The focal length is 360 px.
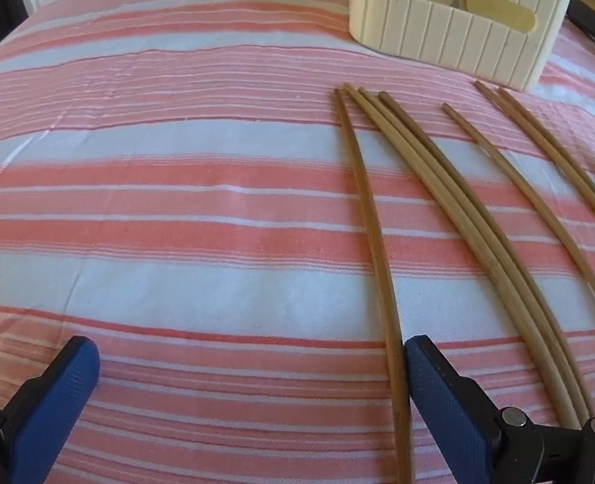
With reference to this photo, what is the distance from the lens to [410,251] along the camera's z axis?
0.448 feet

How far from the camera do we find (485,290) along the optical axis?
0.13 m

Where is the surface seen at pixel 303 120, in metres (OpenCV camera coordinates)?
(0.004, -0.060, 0.173)

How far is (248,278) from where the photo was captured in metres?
0.12

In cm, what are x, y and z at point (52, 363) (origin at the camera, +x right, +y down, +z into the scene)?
(-6.6, 3.4, 7.9)

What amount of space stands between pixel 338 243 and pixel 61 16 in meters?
0.37

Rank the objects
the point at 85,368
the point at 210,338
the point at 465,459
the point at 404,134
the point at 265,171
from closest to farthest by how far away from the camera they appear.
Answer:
the point at 465,459 → the point at 85,368 → the point at 210,338 → the point at 265,171 → the point at 404,134

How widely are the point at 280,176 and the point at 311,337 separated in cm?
7.0

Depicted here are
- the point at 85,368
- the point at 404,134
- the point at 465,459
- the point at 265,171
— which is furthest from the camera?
the point at 404,134

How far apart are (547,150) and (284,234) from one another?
0.18 metres

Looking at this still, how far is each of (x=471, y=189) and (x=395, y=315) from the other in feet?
0.25

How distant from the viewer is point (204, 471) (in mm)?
88

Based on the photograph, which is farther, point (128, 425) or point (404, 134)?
point (404, 134)

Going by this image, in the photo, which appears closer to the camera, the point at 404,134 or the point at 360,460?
the point at 360,460

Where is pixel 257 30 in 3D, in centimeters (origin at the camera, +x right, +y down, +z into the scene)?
(-2.5, -15.3, 22.9)

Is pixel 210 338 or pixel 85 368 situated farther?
pixel 210 338

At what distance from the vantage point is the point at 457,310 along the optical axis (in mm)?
124

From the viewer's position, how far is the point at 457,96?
0.660 ft

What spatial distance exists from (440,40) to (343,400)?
9.07 inches

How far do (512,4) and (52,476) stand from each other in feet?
1.10

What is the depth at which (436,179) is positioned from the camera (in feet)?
0.51

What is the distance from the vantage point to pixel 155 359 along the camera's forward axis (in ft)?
0.34

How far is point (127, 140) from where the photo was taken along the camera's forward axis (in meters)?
0.16
